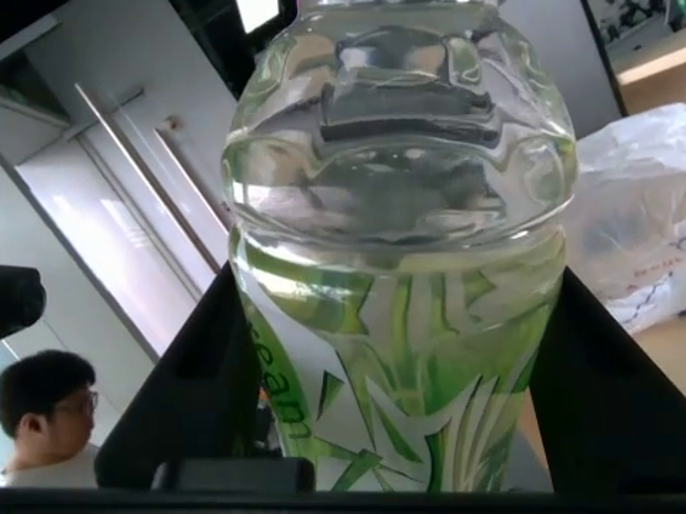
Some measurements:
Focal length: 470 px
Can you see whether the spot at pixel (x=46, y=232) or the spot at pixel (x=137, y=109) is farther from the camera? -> the spot at pixel (x=137, y=109)
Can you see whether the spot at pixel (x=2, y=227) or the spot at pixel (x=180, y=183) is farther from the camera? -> the spot at pixel (x=180, y=183)
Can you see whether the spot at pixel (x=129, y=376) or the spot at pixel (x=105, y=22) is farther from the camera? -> the spot at pixel (x=105, y=22)
